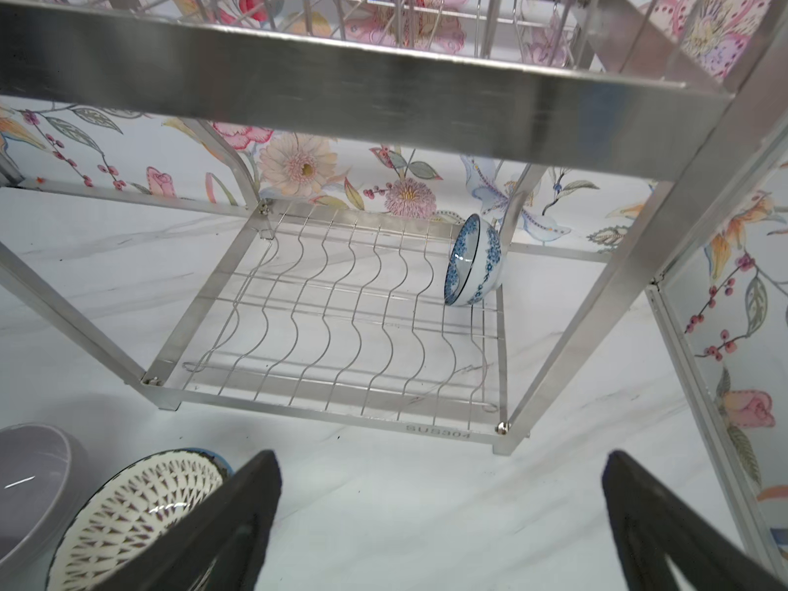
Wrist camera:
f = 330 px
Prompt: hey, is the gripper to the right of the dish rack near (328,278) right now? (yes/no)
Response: Yes.

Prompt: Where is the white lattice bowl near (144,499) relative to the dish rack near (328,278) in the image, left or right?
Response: left

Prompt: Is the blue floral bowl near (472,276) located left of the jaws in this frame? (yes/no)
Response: No.

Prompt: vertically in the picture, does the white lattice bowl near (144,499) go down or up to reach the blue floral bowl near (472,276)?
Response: up

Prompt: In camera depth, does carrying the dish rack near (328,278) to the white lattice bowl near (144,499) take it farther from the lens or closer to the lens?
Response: closer

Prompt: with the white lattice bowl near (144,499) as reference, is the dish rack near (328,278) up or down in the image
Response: up

